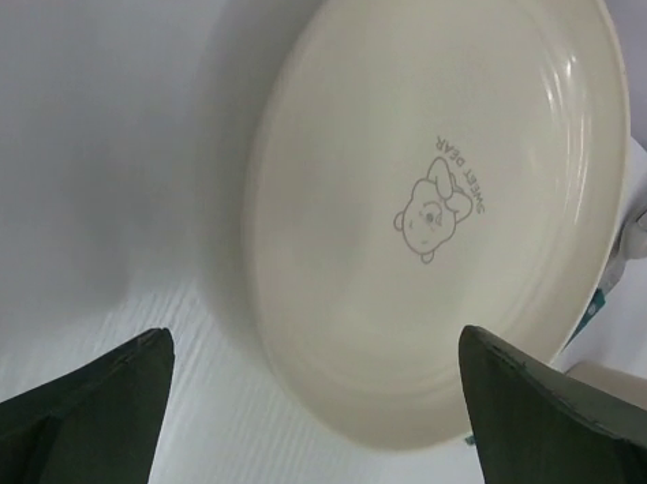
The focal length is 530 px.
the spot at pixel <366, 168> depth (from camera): 20.0 centimetres
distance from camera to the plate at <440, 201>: 22.5 centimetres
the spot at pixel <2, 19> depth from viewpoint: 13.0 centimetres
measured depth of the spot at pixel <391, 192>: 20.9 centimetres
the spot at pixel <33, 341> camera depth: 14.8 centimetres
